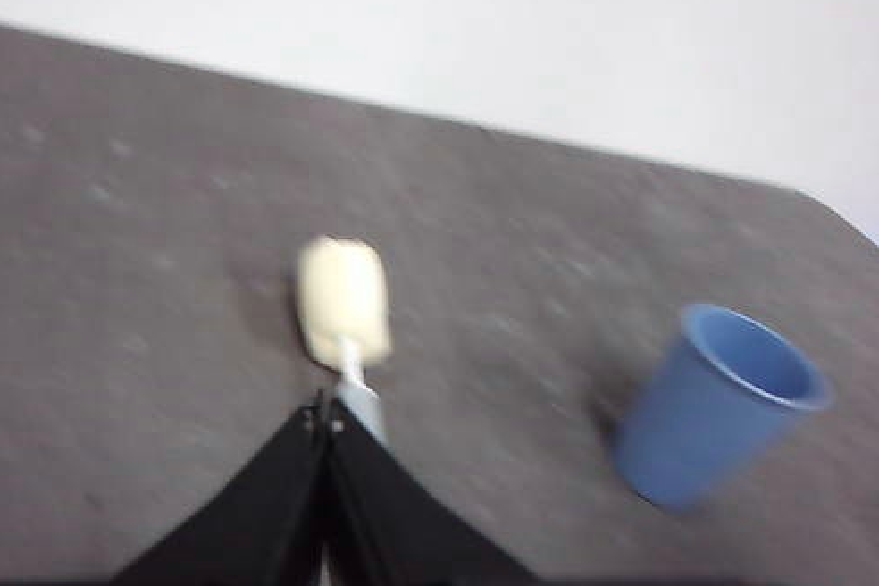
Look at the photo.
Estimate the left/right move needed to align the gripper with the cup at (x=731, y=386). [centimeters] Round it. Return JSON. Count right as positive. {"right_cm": 22}
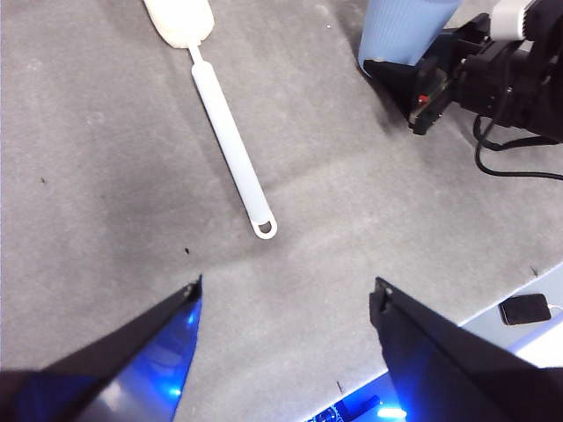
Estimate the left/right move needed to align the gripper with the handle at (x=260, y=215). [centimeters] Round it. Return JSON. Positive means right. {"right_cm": -2}
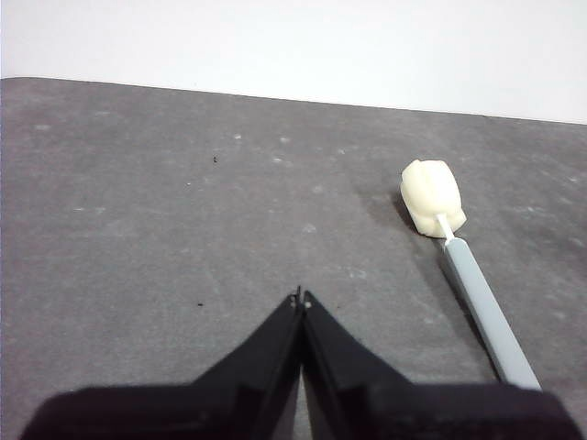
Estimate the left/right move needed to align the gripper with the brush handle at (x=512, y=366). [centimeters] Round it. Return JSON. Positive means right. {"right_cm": 13}
